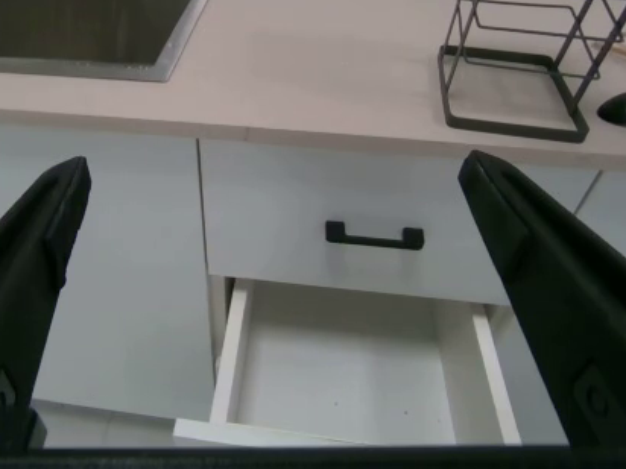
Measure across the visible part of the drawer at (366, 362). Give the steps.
Physical size ≈ 31.7 cm
Endpoints: (221, 362), (497, 362)
Size in the image = 497 − 221 = 276 px
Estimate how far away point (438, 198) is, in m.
0.483
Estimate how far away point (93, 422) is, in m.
0.926
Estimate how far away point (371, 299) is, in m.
0.772
